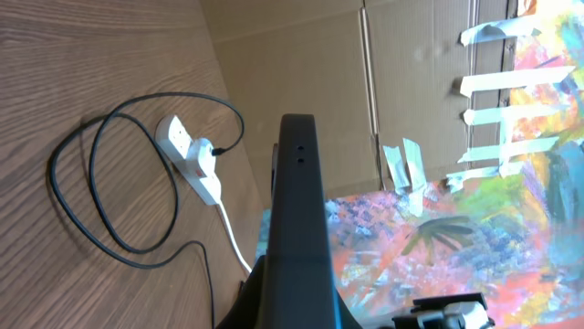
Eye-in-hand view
[request] How much distance separates the camera from the point at <226, 284>?
[reply] About 24.8 inches.
[request] I wonder if the point at <382, 221> is further away from the camera than the point at <174, 43>.
[reply] Yes.
[request] How far does the point at <565, 199> lie from the point of view of this shot?
[reply] About 43.3 inches.
